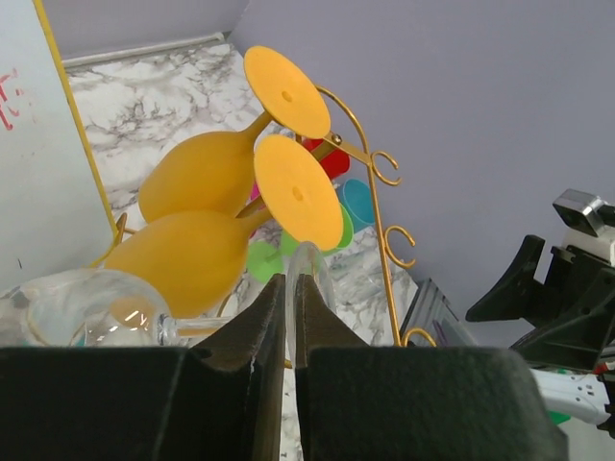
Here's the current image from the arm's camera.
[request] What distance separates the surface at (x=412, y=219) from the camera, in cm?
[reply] 88.5 centimeters
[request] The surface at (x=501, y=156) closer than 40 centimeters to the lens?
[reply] no
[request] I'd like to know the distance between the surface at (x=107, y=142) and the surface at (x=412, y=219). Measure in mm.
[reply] 644 millimeters
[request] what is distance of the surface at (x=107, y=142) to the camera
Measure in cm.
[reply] 53.2 centimeters
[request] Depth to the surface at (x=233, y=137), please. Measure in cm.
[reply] 29.4 centimeters
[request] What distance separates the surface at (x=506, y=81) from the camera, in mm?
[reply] 657 millimeters
